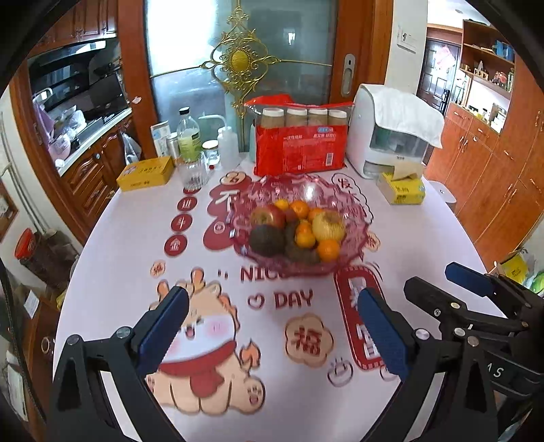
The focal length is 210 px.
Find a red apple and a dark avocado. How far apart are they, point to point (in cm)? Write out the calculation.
Red apple: at (271, 215), depth ≈ 37.9 cm
Dark avocado: at (267, 241), depth ≈ 33.1 cm
Gap across the image ≈ 4.5 cm
Depth gap = 37.9 − 33.1 = 4.8 cm
Total distance = √(gap across the image² + depth gap²) = √(4.5² + 4.8²) = 6.6 cm
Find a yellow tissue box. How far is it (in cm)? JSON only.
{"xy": [152, 172], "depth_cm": 53.7}
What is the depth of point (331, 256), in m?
0.343
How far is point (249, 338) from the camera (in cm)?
30.2
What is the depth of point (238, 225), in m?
0.387
